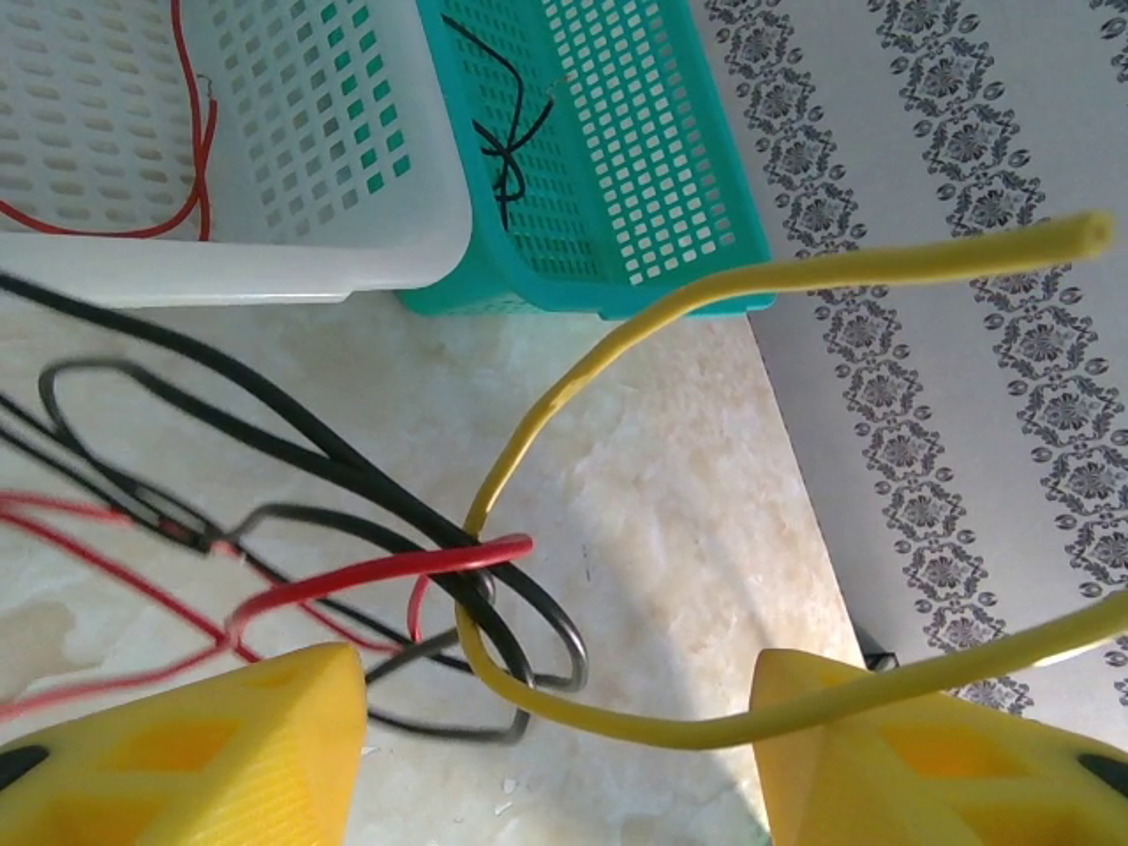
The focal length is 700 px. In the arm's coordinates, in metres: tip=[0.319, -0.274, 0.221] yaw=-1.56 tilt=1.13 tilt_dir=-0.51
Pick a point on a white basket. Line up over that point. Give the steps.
White basket: at (335, 171)
Going straight down, the gripper lands at: (97, 720)
Error right in the picture: about 0.013 m
Error up in the picture: about 0.199 m
Picture right, in the arm's axes = (cos(yaw), sin(yaw)) = (cos(-1.56), sin(-1.56)) = (0.011, -1.000)
Picture up, in the arm's axes = (-sin(yaw), cos(yaw)) = (1.000, 0.011)
Move = error right * picture right + error up * picture up = 0.013 * (0.011, -1.000) + 0.199 * (1.000, 0.011) = (0.199, -0.011) m
Goal = tip + move = (0.319, -0.274) + (0.199, -0.011) = (0.518, -0.285) m
Distance to move = sqrt(0.199^2 + (-0.011)^2) = 0.199 m
Lined up before moving (within 0.02 m)? 0.199 >= 0.02, so no
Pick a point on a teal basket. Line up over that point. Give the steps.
Teal basket: at (637, 207)
Going straight down, the gripper lands at: (97, 720)
Error right in the picture: about 0.236 m
Error up in the picture: about 0.340 m
Picture right, in the arm's axes = (cos(yaw), sin(yaw)) = (cos(-1.56), sin(-1.56)) = (0.011, -1.000)
Picture up, in the arm's axes = (-sin(yaw), cos(yaw)) = (1.000, 0.011)
Move = error right * picture right + error up * picture up = 0.236 * (0.011, -1.000) + 0.340 * (1.000, 0.011) = (0.343, -0.232) m
Goal = tip + move = (0.319, -0.274) + (0.343, -0.232) = (0.662, -0.506) m
Distance to move = sqrt(0.343^2 + (-0.232)^2) = 0.414 m
Lined up before moving (within 0.02 m)? 0.414 >= 0.02, so no
